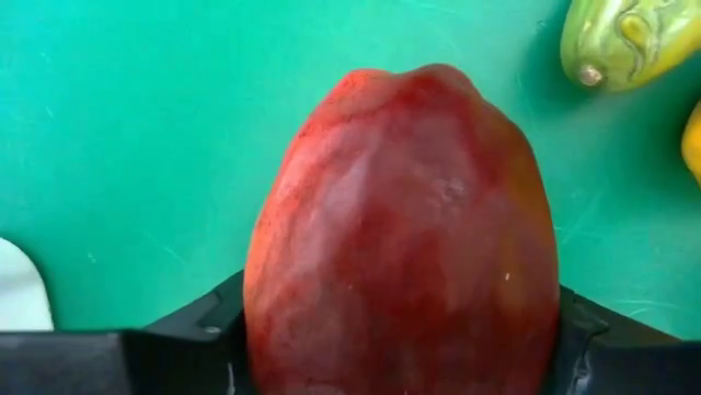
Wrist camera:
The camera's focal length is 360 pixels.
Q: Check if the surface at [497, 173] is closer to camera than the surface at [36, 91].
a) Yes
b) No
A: a
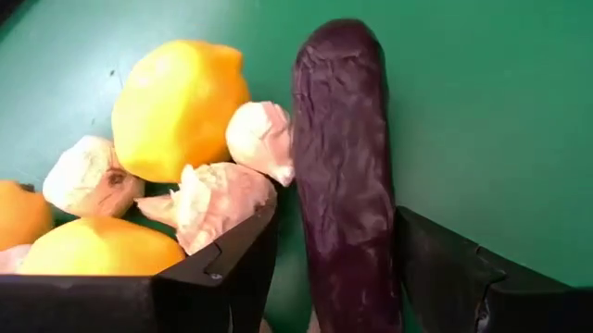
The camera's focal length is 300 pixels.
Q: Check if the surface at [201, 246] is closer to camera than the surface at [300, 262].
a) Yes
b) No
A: a
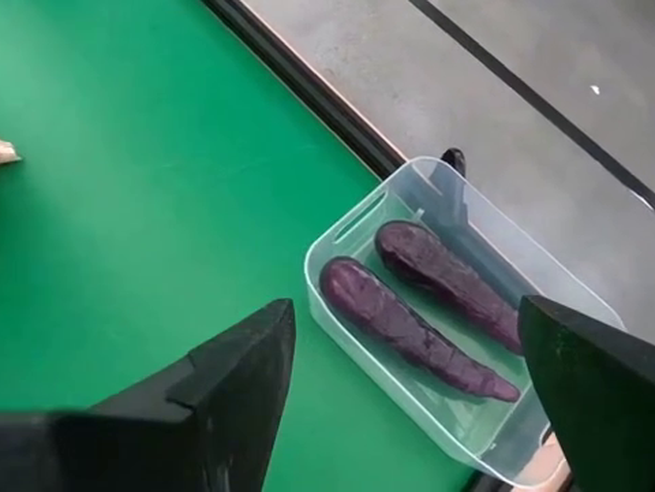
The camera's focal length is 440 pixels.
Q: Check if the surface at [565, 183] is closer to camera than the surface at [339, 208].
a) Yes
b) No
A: b
